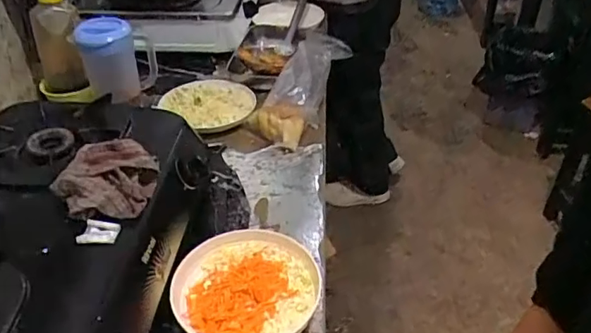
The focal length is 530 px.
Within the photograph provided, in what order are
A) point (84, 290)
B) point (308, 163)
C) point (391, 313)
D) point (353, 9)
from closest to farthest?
point (84, 290), point (308, 163), point (353, 9), point (391, 313)

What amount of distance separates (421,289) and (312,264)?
994 millimetres

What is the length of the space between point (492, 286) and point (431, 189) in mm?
443

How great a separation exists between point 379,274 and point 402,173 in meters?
0.482

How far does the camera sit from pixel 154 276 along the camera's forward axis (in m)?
0.669

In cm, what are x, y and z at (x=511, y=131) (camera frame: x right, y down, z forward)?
(84.7, -13.7, 206.8)

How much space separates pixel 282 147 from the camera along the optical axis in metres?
0.938

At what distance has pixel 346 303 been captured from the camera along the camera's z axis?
1553mm

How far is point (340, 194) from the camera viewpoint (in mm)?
1903

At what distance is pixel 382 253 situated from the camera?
1.697 m

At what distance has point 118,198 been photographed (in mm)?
667

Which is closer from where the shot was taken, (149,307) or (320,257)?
(149,307)

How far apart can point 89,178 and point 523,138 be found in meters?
1.782

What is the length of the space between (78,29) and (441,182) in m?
1.440

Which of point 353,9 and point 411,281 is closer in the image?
point 353,9

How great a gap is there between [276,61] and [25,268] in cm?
68.8

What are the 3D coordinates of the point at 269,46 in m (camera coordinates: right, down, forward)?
(-0.059, -0.265, 1.171)

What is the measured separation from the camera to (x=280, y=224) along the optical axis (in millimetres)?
804

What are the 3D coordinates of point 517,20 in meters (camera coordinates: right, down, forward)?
(0.894, -0.590, 2.128)

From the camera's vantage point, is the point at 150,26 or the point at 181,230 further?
the point at 150,26

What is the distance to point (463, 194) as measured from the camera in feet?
6.378

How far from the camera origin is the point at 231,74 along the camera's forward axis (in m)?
1.054

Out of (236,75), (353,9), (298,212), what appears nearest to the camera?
(298,212)
